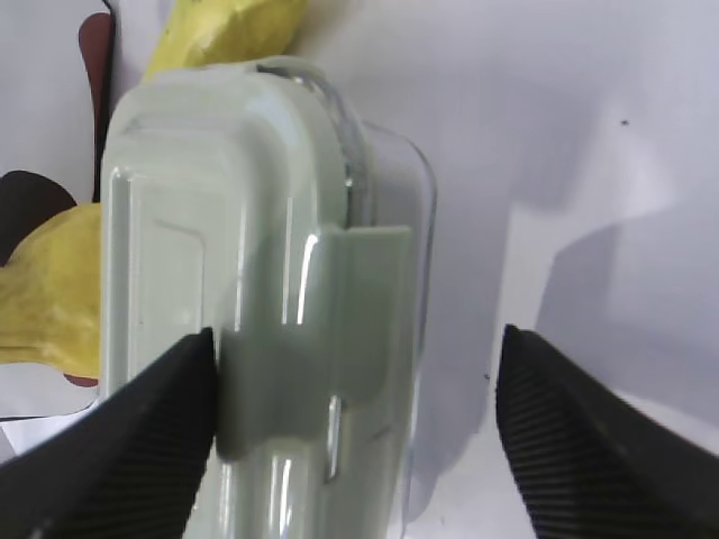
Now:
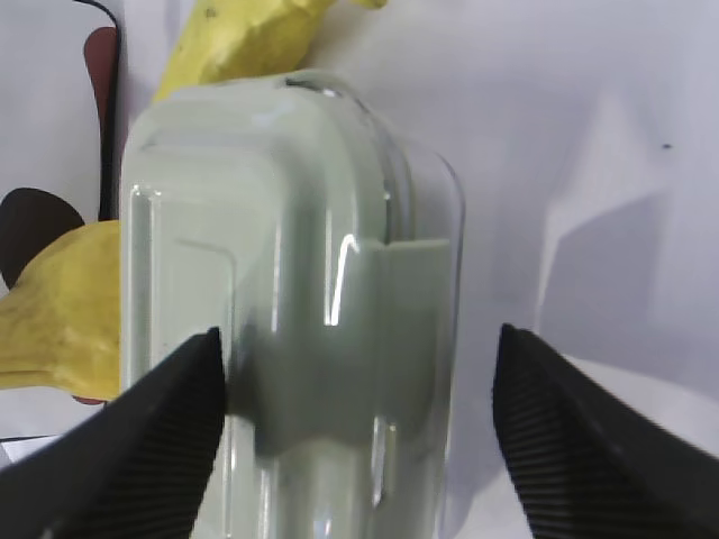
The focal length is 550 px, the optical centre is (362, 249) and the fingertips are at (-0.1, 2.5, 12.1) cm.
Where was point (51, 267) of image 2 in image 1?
[40, 247]
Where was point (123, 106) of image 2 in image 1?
[116, 89]
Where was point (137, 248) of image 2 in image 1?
[117, 229]
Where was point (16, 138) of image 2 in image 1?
[10, 122]
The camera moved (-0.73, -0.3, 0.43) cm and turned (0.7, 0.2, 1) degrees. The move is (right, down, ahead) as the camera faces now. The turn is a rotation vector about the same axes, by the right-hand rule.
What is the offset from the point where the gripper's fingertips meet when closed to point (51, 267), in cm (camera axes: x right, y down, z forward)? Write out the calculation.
In image 1: (40, 247)
Lens distortion: small, but there's too little parallax to triangulate reliably
Depth ≈ 20.7 cm
Right of the camera = (x − centre x) × depth ÷ focal length = (51 − 362) × 20.7 ÷ 550 = -11.7 cm
Down from the camera = (y − centre y) × depth ÷ focal length = (267 − 249) × 20.7 ÷ 550 = 0.7 cm
From the fingertips = (right, down, depth) − fingertips = (-11.7, 0.7, 20.7) − (-0.1, 2.5, 12.1) = (-11.6, -1.8, 8.6) cm
Would closing now pinch that exact spot? no
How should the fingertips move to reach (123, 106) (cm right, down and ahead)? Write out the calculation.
In image 1: (116, 89)
Lens distortion: small, but there's too little parallax to triangulate reliably
Depth ≈ 30.2 cm
Right of the camera = (x − centre x) × depth ÷ focal length = (123 − 362) × 30.2 ÷ 550 = -13.1 cm
Down from the camera = (y − centre y) × depth ÷ focal length = (106 − 249) × 30.2 ÷ 550 = -7.9 cm
From the fingertips = (right, down, depth) − fingertips = (-13.1, -7.9, 30.2) − (-0.1, 2.5, 12.1) = (-13.0, -10.4, 18.1) cm
Would closing now pinch that exact spot? no
